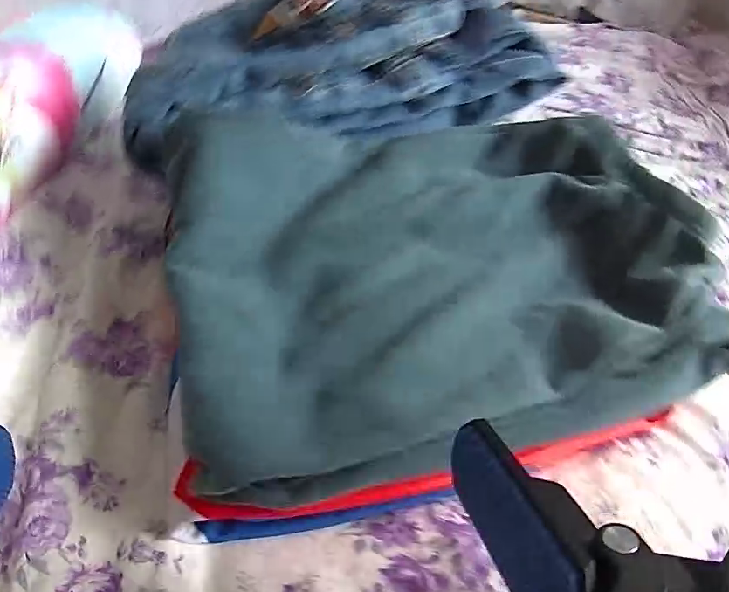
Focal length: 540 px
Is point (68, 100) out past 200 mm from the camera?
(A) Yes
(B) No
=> A
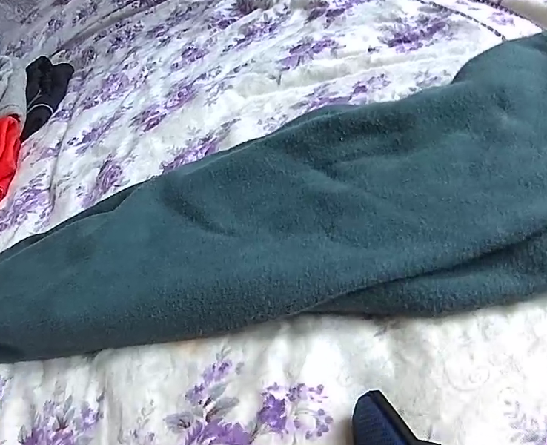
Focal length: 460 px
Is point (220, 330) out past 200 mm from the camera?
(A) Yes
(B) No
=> B
